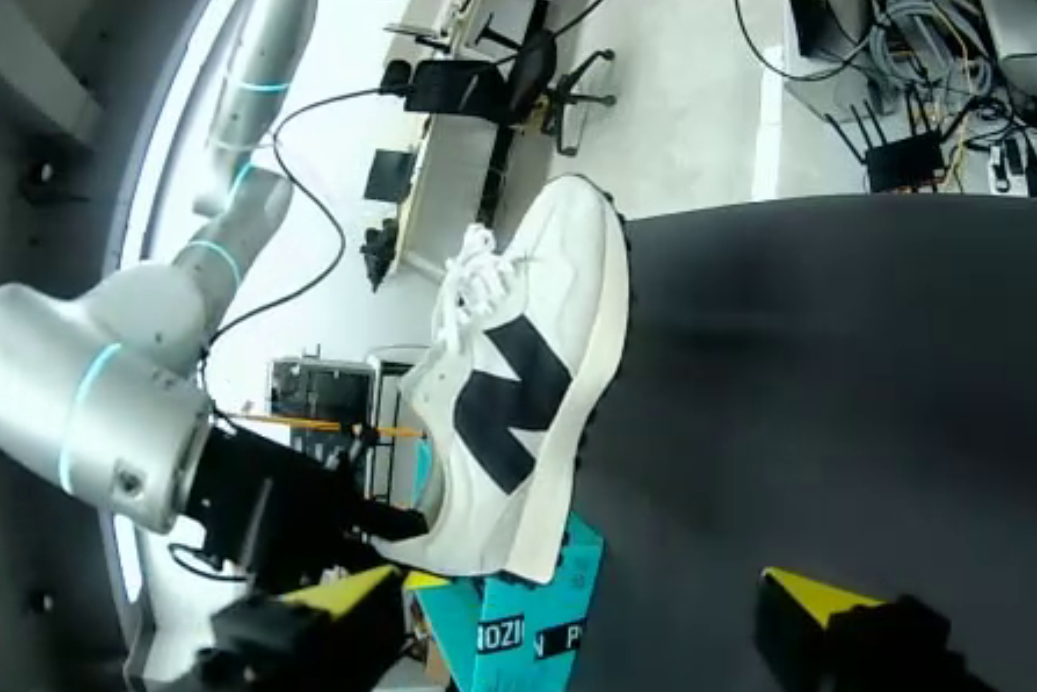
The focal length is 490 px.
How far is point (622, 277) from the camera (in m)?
0.296
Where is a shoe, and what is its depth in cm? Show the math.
Position in the image: (511, 377)
Edge pixels: (431, 351), (595, 403)
Size in pixels = sqrt((595 - 431)**2 + (403 - 351)**2) = 172 px
Actual size ~ 10.8 cm
Distance from the camera = focal length * actual size / size in pixels = 490 * 10.8 / 172 = 30.8 cm
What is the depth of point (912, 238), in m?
0.302
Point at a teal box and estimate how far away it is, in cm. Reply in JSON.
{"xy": [506, 632], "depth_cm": 57.4}
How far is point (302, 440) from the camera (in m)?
2.670
